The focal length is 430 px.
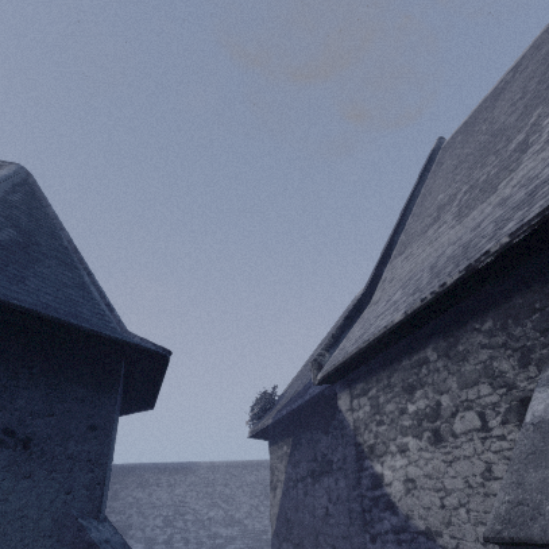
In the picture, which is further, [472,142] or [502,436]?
[472,142]

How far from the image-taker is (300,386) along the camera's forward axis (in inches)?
440

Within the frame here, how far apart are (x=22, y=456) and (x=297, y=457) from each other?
652 cm

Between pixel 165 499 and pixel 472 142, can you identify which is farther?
pixel 165 499

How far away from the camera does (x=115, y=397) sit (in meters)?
6.62

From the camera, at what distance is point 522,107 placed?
6544 millimetres

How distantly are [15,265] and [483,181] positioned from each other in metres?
6.87

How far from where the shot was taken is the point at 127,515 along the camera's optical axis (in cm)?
2932

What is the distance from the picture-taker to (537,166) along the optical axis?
4.43 meters

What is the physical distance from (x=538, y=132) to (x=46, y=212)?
8.48 metres

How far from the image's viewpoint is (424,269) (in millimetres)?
5844

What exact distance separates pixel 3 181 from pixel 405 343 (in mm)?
7668

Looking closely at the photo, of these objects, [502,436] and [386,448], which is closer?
[502,436]

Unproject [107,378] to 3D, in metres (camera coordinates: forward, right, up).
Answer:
(6.60, -2.41, -1.52)

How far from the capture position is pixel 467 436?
4314mm

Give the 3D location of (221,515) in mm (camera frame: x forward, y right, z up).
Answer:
(30424, -3412, -16616)

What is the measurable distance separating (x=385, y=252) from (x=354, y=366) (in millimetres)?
3282

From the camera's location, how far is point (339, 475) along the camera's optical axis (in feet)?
27.0

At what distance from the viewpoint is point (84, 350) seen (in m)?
6.43

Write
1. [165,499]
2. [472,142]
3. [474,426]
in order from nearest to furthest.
[474,426], [472,142], [165,499]

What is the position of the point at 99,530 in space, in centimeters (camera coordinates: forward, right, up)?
(571, -217, -323)

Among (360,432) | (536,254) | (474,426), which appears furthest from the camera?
(360,432)

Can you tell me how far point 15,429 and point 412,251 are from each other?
20.9 feet
